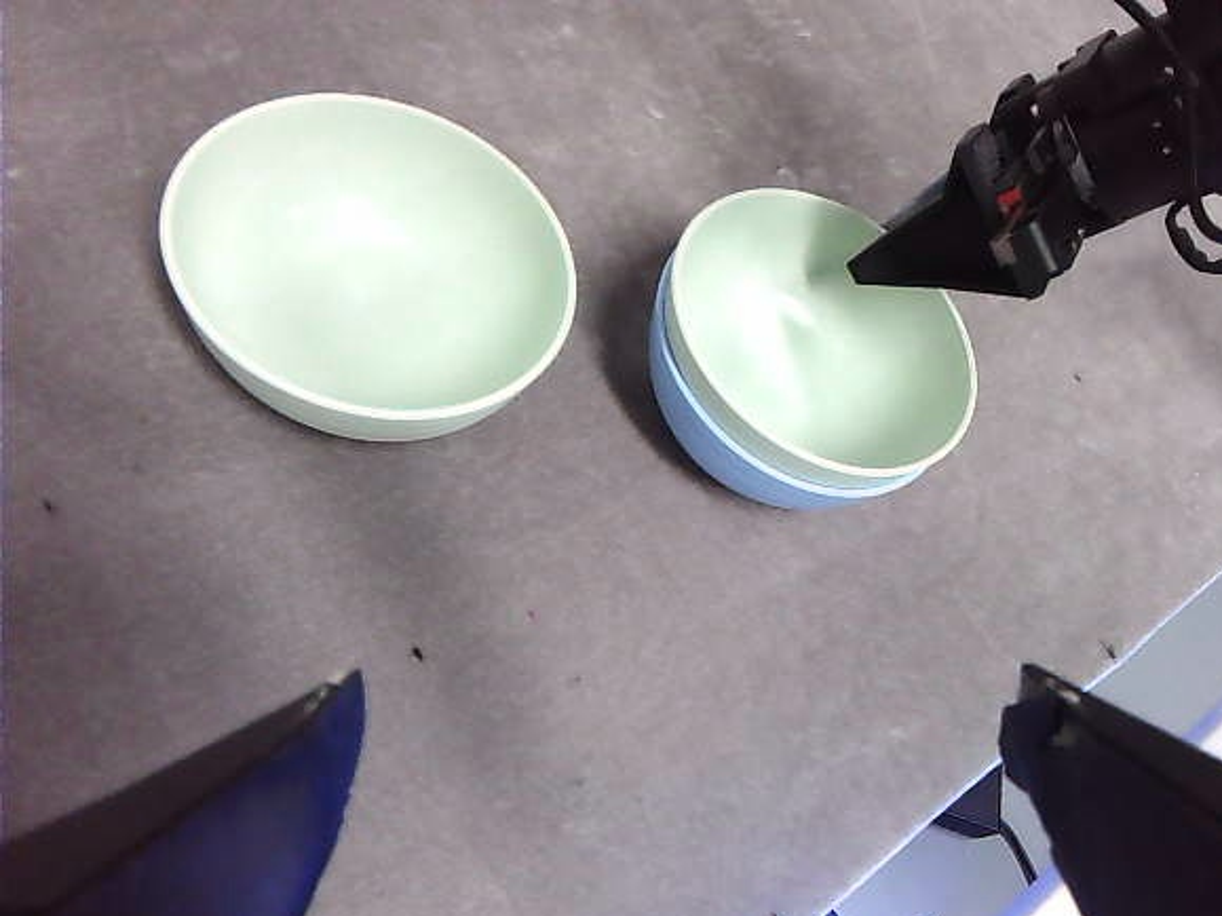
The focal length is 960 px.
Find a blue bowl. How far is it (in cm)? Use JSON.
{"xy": [705, 442], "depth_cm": 37.5}
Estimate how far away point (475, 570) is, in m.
0.357
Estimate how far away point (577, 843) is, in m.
0.329
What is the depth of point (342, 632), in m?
0.329
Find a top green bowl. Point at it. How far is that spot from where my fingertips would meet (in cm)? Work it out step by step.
Where the fingertips would meet: pixel (698, 738), depth ≈ 12.3 cm
Top green bowl: pixel (836, 378), depth ≈ 44.6 cm
Forward = object depth − fingertip depth = 44.6 − 12.3 = 32.3 cm
Right of the fingertips ≈ 6.7 cm
Down from the fingertips ≈ -9.0 cm
Distance = √(forward² + right² + down²) = √(32.3² + 6.7² + (-9.0)²) = 34.2 cm
